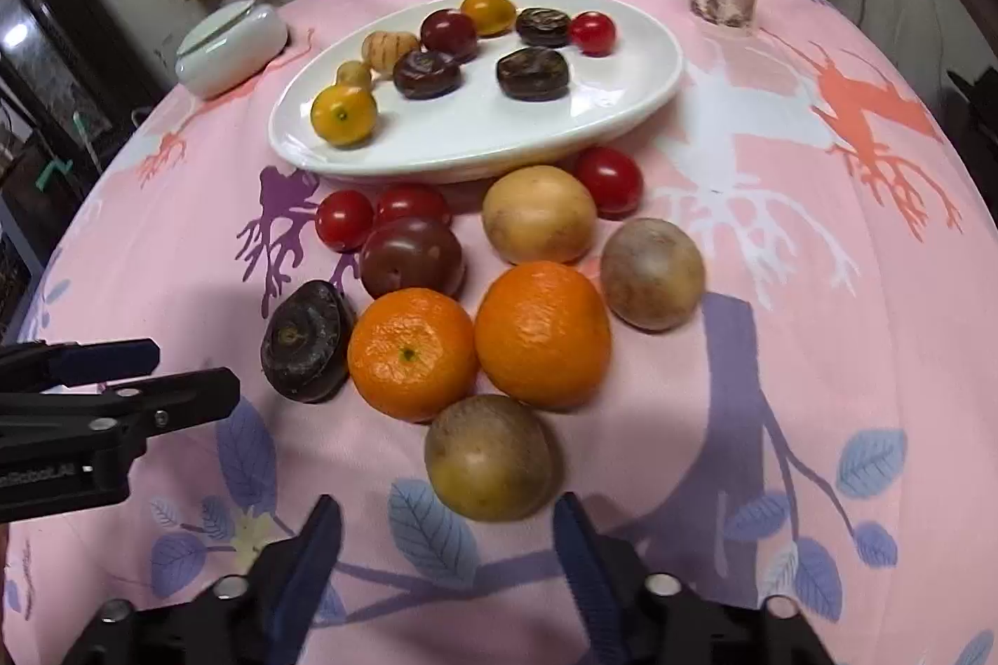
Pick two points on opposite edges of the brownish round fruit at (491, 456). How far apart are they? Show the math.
Real size ≈ 4.2 cm
Edges: (463, 400), (523, 520)
Apparent size = √((523 - 463)² + (520 - 400)²) = 134 px
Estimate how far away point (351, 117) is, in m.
0.20
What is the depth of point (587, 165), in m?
0.16
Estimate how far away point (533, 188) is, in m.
0.15
